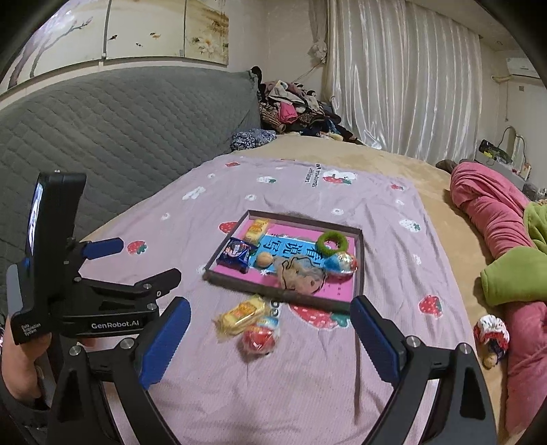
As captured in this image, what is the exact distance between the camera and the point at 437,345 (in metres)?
0.247

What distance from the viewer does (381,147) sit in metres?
2.007

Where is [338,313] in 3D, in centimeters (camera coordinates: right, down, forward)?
(12.0, 13.3, 34.7)

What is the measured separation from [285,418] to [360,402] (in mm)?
104

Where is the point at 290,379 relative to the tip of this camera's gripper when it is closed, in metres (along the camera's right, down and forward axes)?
(0.026, 0.160, 0.118)

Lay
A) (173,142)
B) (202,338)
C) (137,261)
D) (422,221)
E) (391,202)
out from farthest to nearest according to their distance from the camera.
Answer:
(173,142)
(391,202)
(422,221)
(137,261)
(202,338)

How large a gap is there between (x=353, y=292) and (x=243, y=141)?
118.0cm

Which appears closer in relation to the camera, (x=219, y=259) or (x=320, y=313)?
(x=320, y=313)

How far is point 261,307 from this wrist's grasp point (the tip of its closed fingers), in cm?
21.7

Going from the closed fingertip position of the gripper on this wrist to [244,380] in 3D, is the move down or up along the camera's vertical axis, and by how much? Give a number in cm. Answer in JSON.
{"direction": "down", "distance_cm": 16.2}

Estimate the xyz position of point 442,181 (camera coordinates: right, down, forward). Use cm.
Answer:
(103.6, -34.9, 92.6)

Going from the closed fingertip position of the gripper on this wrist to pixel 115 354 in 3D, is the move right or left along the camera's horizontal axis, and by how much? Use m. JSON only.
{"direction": "left", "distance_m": 0.065}

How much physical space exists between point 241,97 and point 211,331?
156.4 centimetres

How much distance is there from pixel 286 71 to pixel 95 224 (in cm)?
263.0

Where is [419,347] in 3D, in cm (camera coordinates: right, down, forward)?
(6.1, 4.5, 6.2)

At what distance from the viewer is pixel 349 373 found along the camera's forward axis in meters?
0.246

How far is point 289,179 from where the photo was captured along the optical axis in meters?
0.768

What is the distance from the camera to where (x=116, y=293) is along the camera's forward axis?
0.405 ft

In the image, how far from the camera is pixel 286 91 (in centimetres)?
168.6

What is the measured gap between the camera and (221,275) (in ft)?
1.279

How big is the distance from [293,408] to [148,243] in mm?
490

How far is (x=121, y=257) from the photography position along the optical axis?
1.416 feet

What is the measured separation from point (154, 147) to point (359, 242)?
2.808 feet

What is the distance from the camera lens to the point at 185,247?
482 millimetres

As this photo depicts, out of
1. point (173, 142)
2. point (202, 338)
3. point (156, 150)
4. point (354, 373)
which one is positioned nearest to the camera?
point (354, 373)

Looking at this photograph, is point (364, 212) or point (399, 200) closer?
point (364, 212)

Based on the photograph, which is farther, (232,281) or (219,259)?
(219,259)
